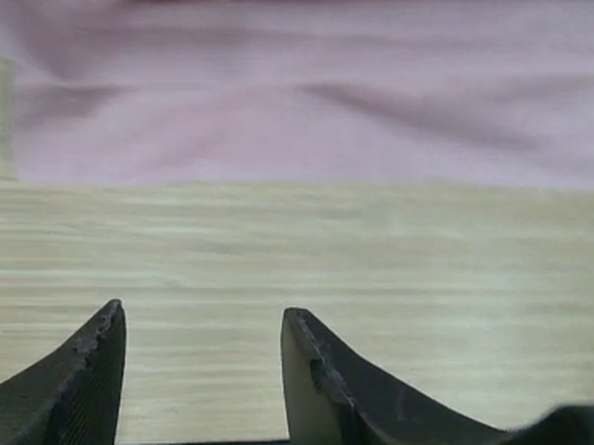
From this vantage point, how far off is the surface at (241, 347)? (Unit: centimetres)
=> Approx. 34.3 cm
Tell me the distance from the viewpoint to the surface at (428, 208). (Unit: centimetres)
=> Approx. 31.4 cm
Looking at this photo, is the surface at (528, 193) farther from the camera than the surface at (422, 76)?
=> Yes
From the camera, how far is the surface at (233, 281)? (Unit: centimetres)
=> Approx. 31.4 cm
The surface at (233, 281) from the surface at (428, 208), distance? (Unit: centimetres)
=> Approx. 10.3 cm
